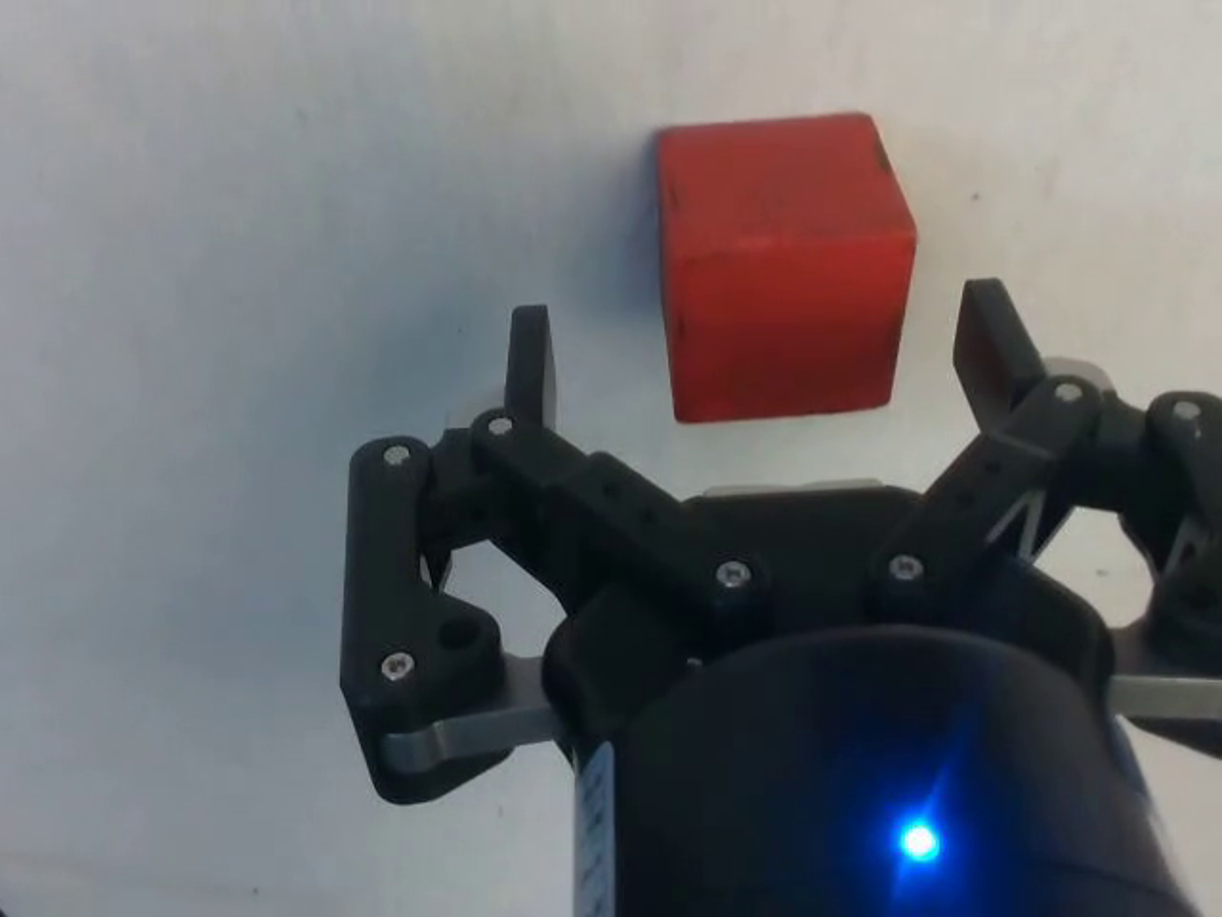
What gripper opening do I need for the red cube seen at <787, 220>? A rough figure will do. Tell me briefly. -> About 5 centimeters across.
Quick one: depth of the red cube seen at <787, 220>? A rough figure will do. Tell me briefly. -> Close to 24 centimeters.
